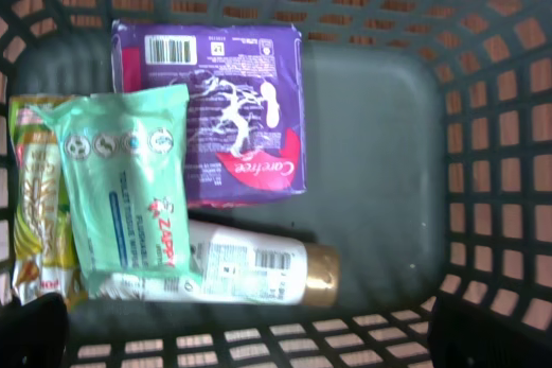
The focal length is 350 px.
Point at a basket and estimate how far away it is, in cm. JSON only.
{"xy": [439, 200], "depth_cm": 31.7}
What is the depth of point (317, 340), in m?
0.25
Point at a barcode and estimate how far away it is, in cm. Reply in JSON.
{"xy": [171, 49], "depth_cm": 22.4}
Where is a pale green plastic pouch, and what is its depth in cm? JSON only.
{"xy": [119, 130], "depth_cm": 19.5}
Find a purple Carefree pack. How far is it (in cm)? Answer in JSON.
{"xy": [236, 63], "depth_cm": 23.0}
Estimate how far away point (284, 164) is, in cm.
23.5
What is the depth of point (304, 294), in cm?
24.9
